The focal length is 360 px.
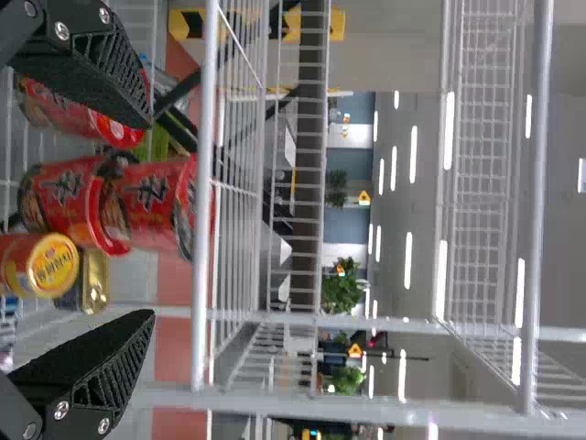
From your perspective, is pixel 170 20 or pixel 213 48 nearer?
pixel 213 48

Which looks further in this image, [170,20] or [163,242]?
[170,20]

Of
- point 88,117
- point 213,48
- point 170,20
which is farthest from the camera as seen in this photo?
point 170,20

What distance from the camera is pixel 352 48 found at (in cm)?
173.7

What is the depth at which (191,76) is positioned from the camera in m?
0.721

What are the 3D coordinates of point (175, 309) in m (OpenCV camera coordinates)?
(-0.190, 0.143, 0.562)

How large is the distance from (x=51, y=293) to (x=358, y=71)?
192.1 centimetres

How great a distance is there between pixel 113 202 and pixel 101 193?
0.072ft

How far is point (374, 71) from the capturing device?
6.479 ft

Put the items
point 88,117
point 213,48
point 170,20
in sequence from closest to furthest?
point 213,48 < point 88,117 < point 170,20

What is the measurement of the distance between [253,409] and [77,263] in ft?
1.006

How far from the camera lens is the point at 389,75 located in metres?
2.033

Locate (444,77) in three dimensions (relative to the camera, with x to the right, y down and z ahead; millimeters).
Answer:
(222, -212, 540)

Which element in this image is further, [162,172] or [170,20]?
[170,20]

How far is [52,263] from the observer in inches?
17.03

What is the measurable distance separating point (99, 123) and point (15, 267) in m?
0.195

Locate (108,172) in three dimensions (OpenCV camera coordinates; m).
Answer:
(-0.243, -0.058, 0.462)

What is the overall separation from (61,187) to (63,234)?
0.198 feet

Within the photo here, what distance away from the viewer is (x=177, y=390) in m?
0.320

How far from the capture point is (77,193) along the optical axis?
43.8 cm

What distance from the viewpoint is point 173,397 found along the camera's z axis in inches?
12.60

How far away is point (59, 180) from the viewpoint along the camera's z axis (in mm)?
448
